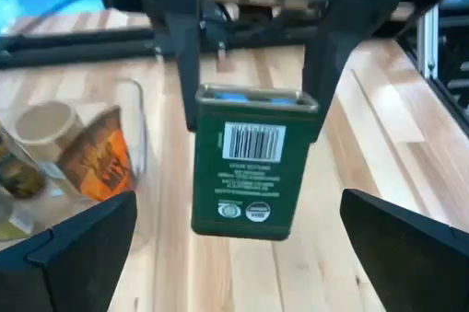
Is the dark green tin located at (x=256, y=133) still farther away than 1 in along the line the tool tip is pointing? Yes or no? Yes
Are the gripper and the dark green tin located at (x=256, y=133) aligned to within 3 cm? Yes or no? Yes
